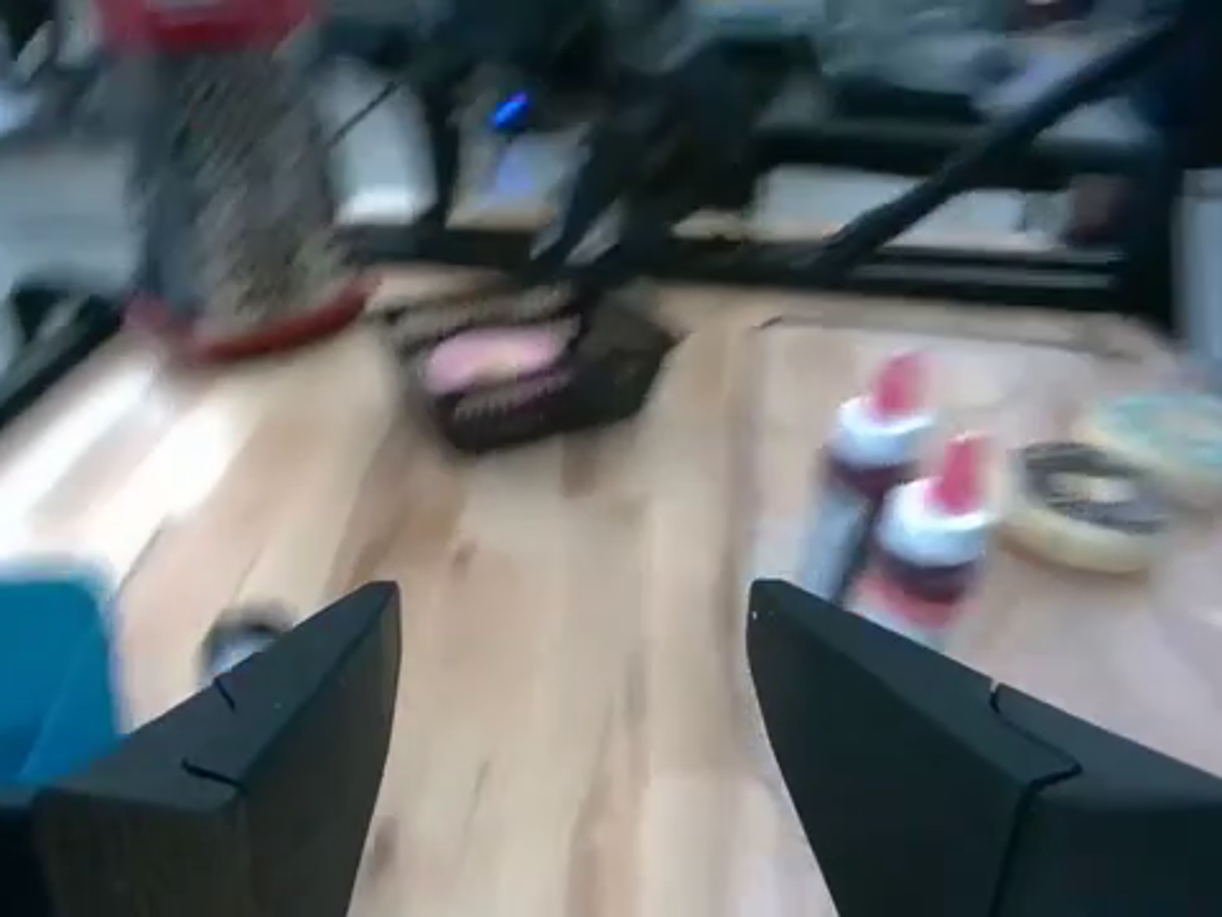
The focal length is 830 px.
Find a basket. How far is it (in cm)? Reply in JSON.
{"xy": [584, 393], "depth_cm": 45.2}
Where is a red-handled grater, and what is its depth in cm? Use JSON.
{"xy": [250, 284], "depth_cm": 51.2}
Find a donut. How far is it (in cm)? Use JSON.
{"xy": [1088, 510], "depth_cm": 37.0}
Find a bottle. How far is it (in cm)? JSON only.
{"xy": [930, 548], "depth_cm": 25.3}
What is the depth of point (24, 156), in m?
3.714
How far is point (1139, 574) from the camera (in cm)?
37.5
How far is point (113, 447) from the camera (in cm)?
45.6
